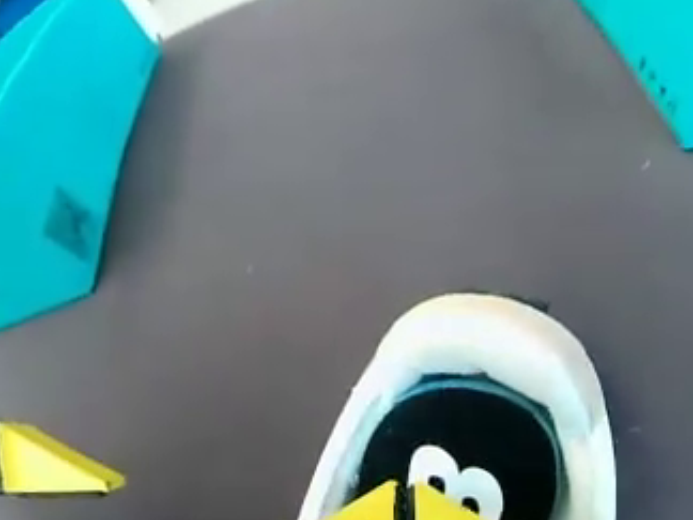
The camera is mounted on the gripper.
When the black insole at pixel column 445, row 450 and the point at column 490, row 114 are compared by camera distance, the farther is the point at column 490, row 114.
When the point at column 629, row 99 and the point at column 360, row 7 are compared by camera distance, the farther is the point at column 360, row 7.
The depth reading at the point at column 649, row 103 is 9 inches.
